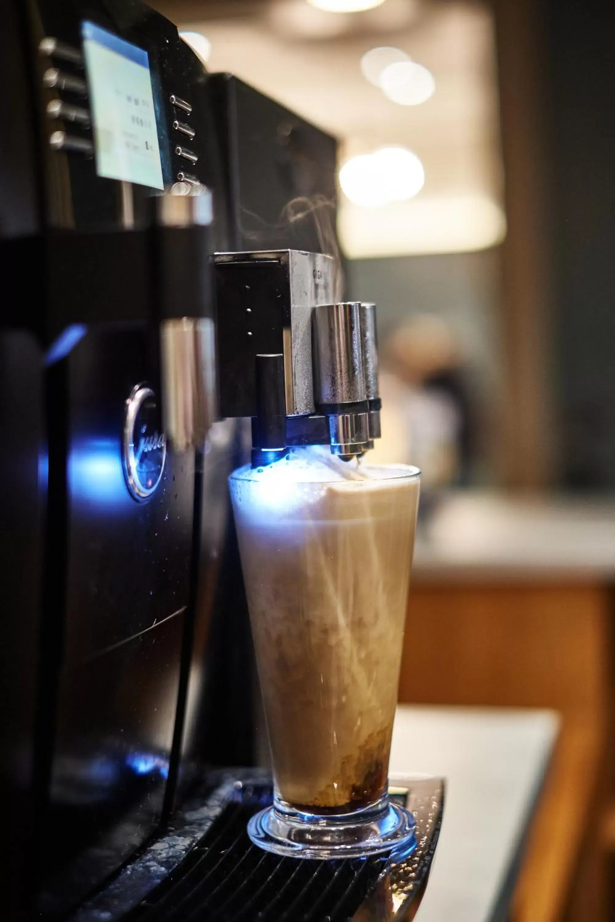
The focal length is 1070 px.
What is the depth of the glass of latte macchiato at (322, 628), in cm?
61.1
